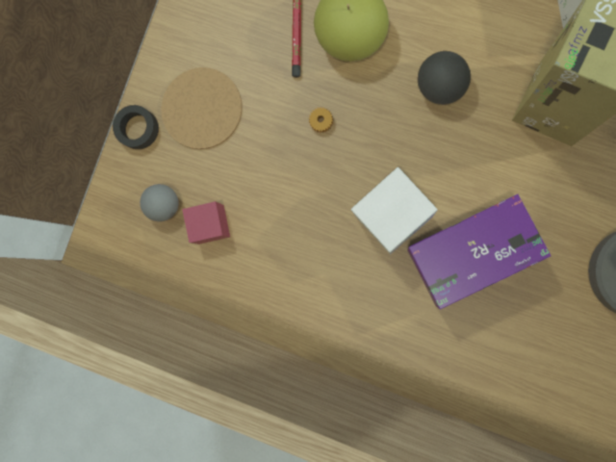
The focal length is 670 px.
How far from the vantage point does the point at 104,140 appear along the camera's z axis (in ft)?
4.902

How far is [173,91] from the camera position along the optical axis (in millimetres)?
784

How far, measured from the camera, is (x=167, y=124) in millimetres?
782

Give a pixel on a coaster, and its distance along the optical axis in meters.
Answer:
[201, 108], 0.778 meters

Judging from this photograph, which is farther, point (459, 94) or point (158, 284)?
point (158, 284)

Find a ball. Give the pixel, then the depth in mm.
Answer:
(444, 77), 693 mm

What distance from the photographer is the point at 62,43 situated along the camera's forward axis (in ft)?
3.993

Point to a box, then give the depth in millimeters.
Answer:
(478, 252), 662 millimeters

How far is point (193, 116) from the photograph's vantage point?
77.8 cm

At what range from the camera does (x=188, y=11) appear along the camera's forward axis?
792mm

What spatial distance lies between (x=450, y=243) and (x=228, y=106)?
0.989 feet

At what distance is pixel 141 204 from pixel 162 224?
0.142ft

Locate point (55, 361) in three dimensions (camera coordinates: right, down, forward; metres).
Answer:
(-0.557, 0.287, 1.477)

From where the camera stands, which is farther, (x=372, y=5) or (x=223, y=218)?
(x=223, y=218)

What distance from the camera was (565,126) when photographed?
2.205 feet

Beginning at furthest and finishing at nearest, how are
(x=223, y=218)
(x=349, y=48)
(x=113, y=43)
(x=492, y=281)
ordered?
(x=113, y=43) > (x=223, y=218) > (x=349, y=48) > (x=492, y=281)

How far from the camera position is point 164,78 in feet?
2.594

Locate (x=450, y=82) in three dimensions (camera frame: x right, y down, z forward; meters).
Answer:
(0.148, -0.154, 0.694)

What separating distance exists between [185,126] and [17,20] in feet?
1.621

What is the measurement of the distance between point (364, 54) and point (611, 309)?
372mm

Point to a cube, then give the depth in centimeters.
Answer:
(206,222), 73.3 centimeters
